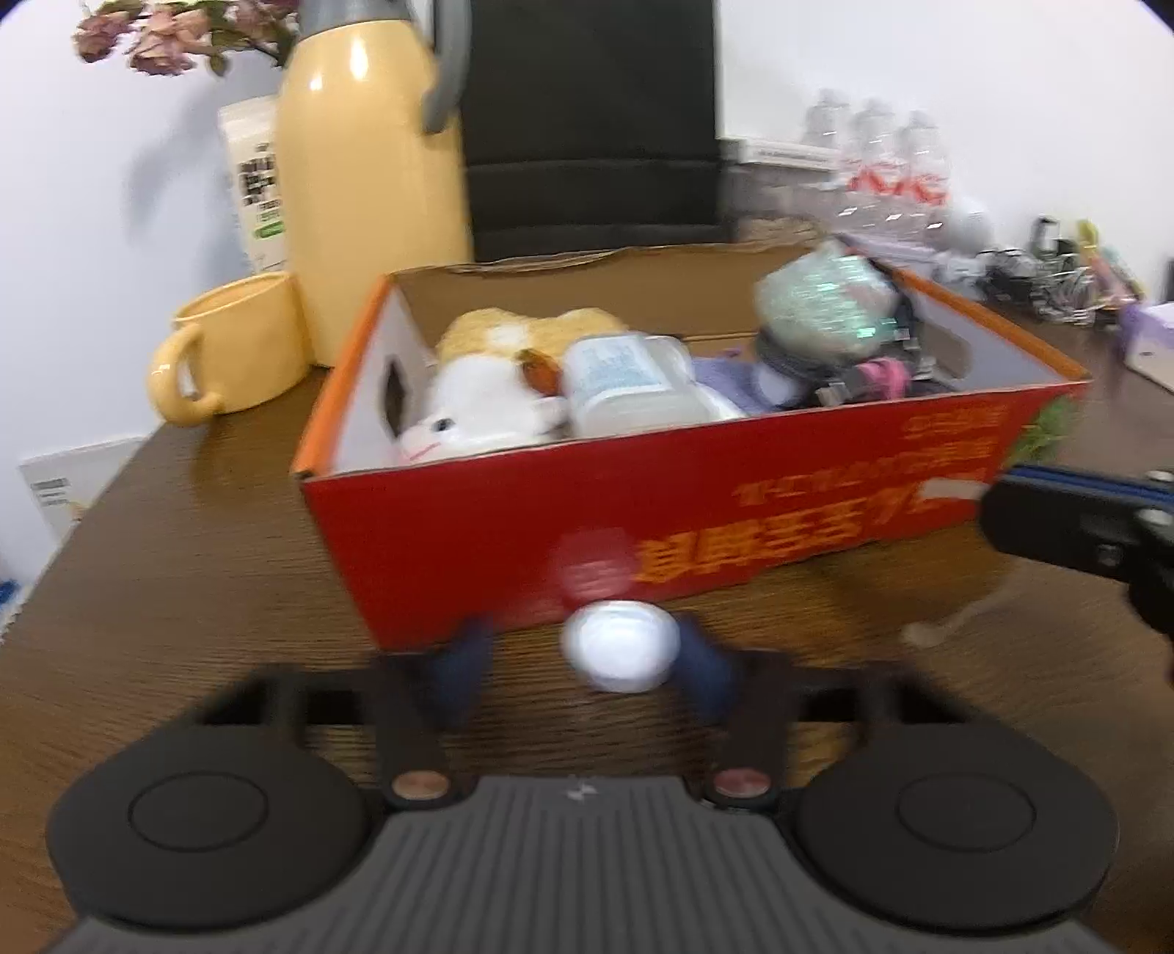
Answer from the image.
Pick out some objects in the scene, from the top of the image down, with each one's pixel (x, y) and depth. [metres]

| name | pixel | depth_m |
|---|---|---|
| clear water bottle | [827, 121] | 0.462 |
| black office chair | [591, 125] | 0.400 |
| yellow thermos jug | [368, 147] | 0.277 |
| clear water bottle | [875, 164] | 0.467 |
| clear water bottle | [924, 187] | 0.472 |
| clear plastic container | [839, 210] | 0.497 |
| green plastic wrapped item | [828, 304] | 0.205 |
| yellow plush toy | [501, 332] | 0.237 |
| yellow mug | [243, 343] | 0.304 |
| clear plastic container | [628, 383] | 0.166 |
| white plush toy | [476, 403] | 0.202 |
| red cardboard box | [519, 537] | 0.145 |

